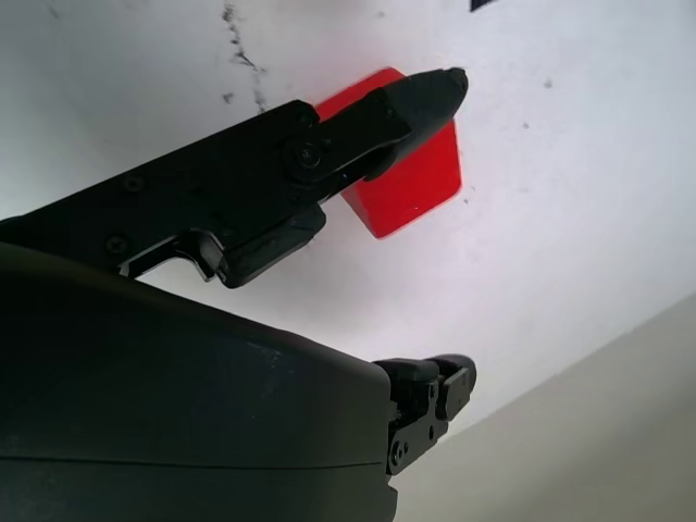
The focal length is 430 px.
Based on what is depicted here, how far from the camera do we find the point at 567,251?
0.404m

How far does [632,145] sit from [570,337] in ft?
1.055

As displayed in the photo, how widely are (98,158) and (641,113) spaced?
0.350 metres

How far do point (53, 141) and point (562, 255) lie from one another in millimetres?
397

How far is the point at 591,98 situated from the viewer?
0.274 meters

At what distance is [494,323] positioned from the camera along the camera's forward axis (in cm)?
43.7

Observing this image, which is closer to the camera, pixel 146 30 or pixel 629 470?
pixel 146 30

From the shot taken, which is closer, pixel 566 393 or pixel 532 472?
pixel 566 393

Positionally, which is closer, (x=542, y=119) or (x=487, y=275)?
(x=542, y=119)

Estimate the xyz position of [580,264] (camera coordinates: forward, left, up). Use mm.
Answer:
(437, -229, -2)

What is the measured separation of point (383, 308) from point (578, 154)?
0.182 m

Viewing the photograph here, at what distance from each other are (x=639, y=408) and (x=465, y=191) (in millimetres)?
944

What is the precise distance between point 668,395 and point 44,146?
3.905 feet

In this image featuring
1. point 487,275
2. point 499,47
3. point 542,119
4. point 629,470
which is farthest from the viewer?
point 629,470

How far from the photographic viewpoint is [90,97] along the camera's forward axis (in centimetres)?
15.3

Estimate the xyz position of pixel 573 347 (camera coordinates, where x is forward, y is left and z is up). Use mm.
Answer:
(616, -314, -123)

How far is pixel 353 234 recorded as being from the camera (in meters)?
0.259

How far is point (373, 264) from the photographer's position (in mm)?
287

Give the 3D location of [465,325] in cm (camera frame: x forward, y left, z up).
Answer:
(41.2, -10.5, -6.1)

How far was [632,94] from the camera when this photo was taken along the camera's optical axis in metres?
0.291

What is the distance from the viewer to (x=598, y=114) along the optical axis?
0.289m

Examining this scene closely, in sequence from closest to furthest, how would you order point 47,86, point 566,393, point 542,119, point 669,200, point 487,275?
point 47,86
point 542,119
point 487,275
point 669,200
point 566,393

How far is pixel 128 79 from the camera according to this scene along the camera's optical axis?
0.505 feet
